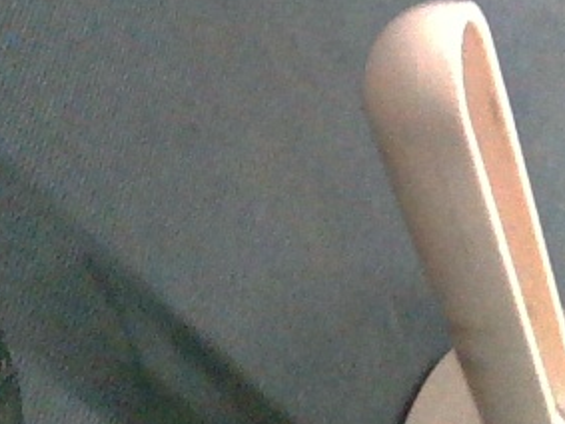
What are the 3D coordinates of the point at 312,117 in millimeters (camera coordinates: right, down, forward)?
(11, -34, 282)

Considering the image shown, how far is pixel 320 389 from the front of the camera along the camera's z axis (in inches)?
9.82

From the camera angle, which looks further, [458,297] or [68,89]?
[68,89]

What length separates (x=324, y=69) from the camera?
0.297 metres

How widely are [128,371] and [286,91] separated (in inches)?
4.63

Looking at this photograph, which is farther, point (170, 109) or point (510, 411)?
point (170, 109)

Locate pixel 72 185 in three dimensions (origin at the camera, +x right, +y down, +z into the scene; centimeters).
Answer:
(-5.0, -0.7, 19.4)

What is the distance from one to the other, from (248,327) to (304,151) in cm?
7.0

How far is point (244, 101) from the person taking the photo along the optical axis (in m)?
0.254

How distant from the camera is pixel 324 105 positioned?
0.953ft

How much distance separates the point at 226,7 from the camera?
258 millimetres

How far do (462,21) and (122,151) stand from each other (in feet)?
0.350

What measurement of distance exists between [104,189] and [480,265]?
0.329ft

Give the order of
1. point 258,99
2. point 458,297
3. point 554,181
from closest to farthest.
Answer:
1. point 458,297
2. point 258,99
3. point 554,181

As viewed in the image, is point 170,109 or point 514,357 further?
point 170,109

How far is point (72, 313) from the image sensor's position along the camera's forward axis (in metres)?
0.186

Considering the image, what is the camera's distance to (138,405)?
0.196 metres

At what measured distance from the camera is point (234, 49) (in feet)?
0.838

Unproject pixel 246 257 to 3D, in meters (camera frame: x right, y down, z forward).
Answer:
(-0.011, 0.013, 0.238)

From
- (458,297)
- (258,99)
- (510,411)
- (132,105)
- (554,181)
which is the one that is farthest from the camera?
(554,181)

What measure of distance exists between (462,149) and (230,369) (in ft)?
0.383

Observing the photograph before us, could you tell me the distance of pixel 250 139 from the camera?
0.251 metres

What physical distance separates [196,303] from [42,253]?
0.049 m
